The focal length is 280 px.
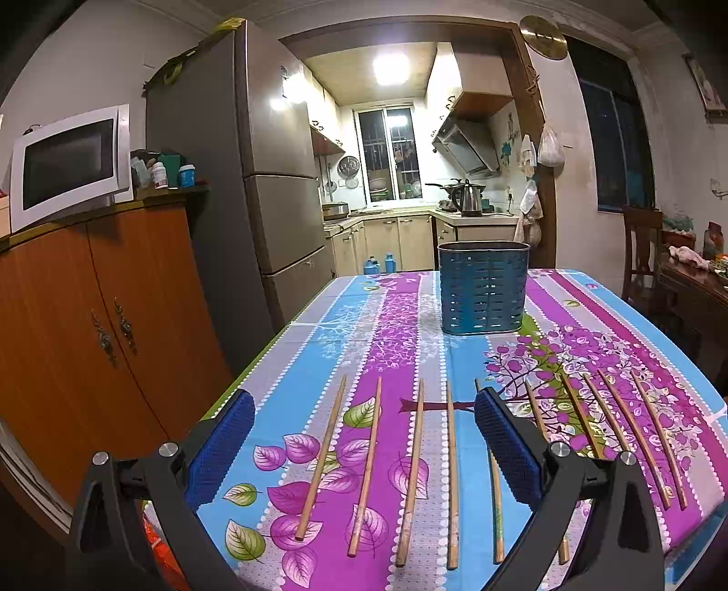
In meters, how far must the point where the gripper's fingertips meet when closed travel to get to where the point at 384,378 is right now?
0.25

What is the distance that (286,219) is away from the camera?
102.1 centimetres

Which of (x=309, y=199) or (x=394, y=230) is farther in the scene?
(x=394, y=230)

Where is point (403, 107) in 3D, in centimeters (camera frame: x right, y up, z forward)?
(53.3, 266.6, 298.1)

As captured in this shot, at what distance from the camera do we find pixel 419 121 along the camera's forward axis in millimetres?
3035

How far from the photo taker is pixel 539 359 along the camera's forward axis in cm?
34.7

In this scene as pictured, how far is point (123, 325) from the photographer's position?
544 millimetres

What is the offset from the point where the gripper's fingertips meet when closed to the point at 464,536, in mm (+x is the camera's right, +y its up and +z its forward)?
(80, -144, 25)

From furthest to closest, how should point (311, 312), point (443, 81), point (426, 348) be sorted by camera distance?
point (443, 81) > point (311, 312) > point (426, 348)

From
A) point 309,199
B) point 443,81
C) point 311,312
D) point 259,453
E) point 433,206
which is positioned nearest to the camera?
point 259,453

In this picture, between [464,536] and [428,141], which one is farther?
[428,141]

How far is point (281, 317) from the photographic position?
0.99m

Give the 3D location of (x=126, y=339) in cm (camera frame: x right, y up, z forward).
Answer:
(-63.6, -8.1, 55.0)

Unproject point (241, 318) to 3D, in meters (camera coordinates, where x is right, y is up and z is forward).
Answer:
(-0.470, -0.036, 1.014)

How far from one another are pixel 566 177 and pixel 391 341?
1.58 metres

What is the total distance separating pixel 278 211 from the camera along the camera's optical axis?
3.136ft

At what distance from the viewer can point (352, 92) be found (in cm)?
257.9

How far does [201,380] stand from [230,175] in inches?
28.61

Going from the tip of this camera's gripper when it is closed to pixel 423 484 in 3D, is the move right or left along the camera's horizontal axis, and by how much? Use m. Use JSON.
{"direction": "right", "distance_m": 0.055}

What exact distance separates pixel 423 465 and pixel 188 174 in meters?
1.02

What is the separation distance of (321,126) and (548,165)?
1.93 m

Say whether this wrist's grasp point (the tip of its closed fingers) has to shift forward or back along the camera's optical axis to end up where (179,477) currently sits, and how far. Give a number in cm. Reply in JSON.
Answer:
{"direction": "back", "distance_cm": 7.6}

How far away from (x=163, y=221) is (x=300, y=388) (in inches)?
29.31

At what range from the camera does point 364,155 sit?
11.003 feet

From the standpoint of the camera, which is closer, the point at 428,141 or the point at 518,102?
the point at 518,102

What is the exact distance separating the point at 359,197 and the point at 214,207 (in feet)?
9.38

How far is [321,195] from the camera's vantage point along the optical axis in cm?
327.9
